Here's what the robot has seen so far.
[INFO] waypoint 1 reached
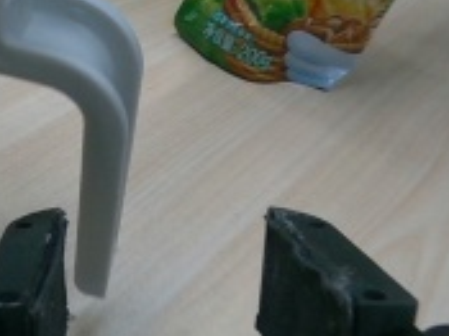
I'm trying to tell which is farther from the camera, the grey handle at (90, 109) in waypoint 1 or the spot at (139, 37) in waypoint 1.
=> the spot at (139, 37) in waypoint 1
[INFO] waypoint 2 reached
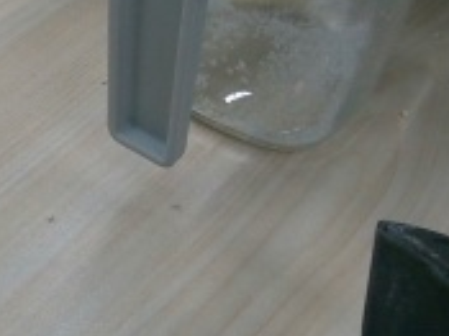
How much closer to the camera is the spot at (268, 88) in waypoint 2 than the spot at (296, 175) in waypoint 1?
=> 6.4 centimetres
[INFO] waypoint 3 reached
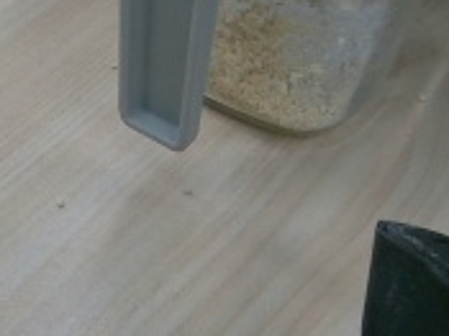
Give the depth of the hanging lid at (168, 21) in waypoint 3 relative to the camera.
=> 12.7 centimetres
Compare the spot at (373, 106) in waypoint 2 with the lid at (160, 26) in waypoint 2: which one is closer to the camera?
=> the lid at (160, 26) in waypoint 2
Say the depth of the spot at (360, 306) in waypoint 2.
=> 15.7 centimetres
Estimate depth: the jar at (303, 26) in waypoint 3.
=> 15.2 centimetres
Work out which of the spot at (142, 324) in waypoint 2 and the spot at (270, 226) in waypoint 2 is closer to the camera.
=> the spot at (142, 324) in waypoint 2
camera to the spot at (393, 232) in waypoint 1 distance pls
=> 22.3 centimetres
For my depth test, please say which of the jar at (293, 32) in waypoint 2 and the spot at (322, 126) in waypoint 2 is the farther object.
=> the spot at (322, 126) in waypoint 2
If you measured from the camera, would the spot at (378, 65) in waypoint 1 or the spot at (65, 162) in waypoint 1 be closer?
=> the spot at (65, 162) in waypoint 1
